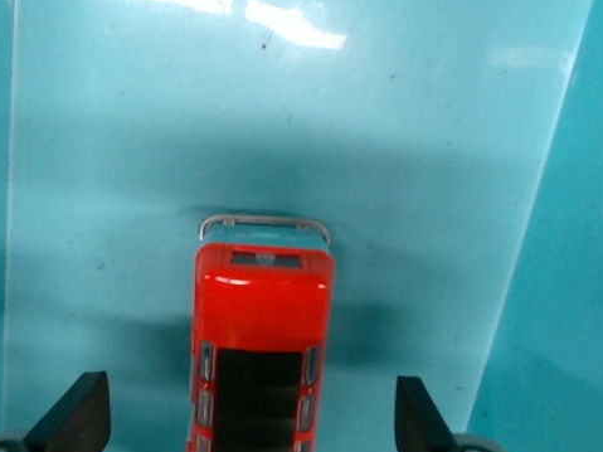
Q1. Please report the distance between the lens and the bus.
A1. approximately 6.1 inches

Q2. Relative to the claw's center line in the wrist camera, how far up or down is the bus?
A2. up by 0.8 inches

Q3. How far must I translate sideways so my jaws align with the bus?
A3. right by 0.1 inches

